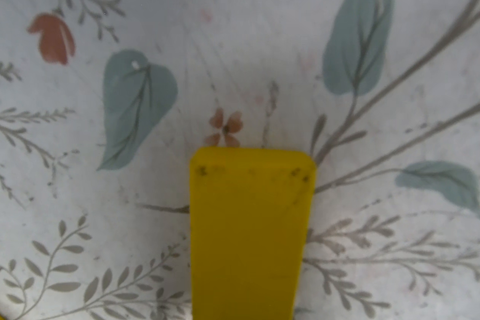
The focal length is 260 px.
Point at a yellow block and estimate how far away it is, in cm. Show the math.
Location: (251, 280)
Edges: (192, 284), (295, 291)
Size in pixels = √((295 − 192)² + (291 − 284)²) = 103 px
True size ≈ 3.0 cm
Depth = focal length × true size / size in pixels = 260 × 3.0 / 103 = 7.6 cm
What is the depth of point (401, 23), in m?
0.06
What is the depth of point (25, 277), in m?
0.10
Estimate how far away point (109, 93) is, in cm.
6.9
